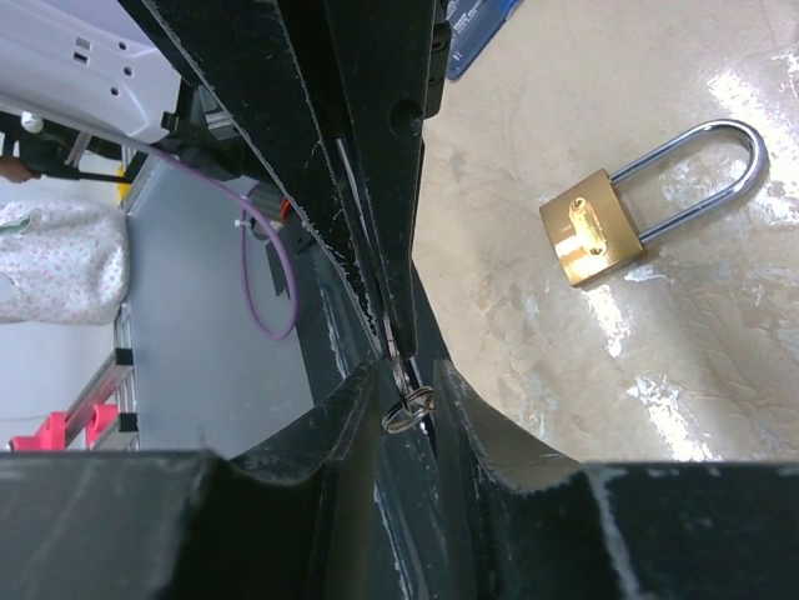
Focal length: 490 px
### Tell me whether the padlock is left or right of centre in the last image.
Right

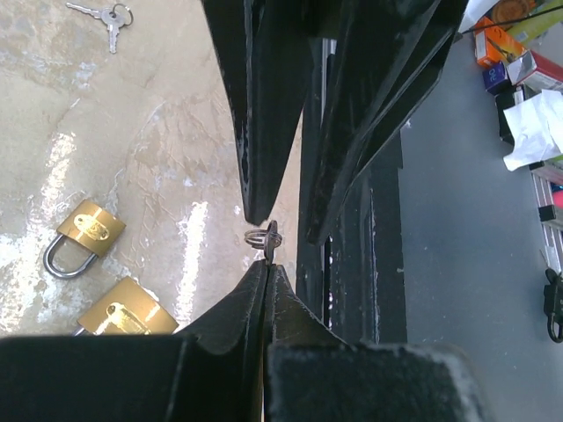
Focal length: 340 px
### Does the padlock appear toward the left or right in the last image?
Left

